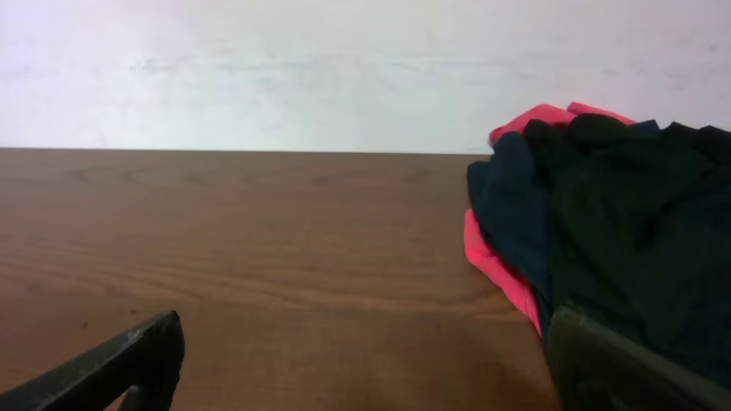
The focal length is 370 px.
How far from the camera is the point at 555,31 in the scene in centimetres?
50.3

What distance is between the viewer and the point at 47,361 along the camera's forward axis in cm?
28.9

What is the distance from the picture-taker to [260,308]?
1.077 ft

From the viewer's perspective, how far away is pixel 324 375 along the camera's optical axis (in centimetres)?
27.0

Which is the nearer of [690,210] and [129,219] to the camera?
[690,210]

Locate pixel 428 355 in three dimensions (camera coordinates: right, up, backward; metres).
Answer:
(0.051, -0.116, -0.281)

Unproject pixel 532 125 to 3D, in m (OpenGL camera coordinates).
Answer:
(0.232, 0.108, -0.503)

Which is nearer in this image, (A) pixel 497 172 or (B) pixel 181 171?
(A) pixel 497 172

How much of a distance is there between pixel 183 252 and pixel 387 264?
22.3cm

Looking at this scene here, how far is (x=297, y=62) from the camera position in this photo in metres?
0.560

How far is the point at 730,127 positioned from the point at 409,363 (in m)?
0.613

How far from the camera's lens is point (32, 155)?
66.6 centimetres

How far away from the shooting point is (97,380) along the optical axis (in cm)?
6.7

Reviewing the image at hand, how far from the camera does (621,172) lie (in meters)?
0.315

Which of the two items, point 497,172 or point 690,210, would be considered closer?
point 690,210

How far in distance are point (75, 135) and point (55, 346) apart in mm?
516

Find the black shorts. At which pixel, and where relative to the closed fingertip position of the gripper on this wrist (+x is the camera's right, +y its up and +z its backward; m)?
(651, 228), offset (0.220, 0.016, -0.184)

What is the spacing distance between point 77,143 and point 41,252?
354 millimetres
